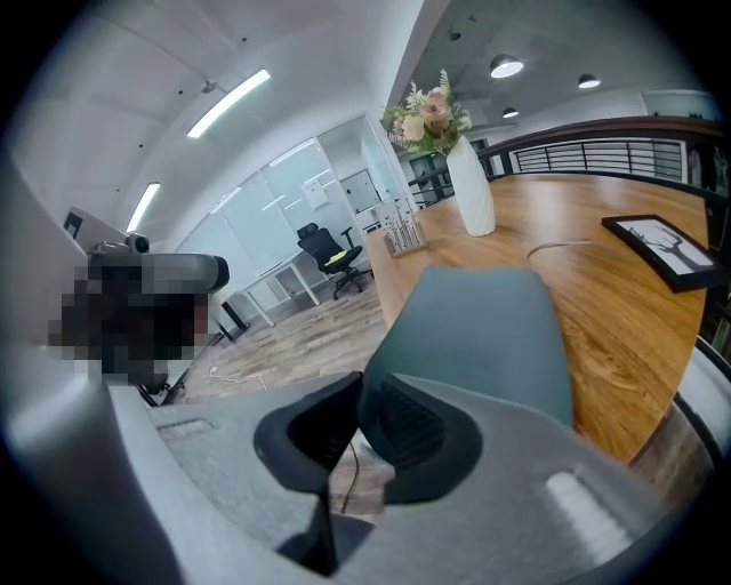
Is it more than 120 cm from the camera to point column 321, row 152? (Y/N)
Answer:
Y
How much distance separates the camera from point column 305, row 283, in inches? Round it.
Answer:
89 in
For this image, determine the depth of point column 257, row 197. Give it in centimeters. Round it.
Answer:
259 cm
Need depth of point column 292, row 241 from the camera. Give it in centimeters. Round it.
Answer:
297 cm
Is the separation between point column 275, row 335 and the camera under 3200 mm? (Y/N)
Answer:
Y
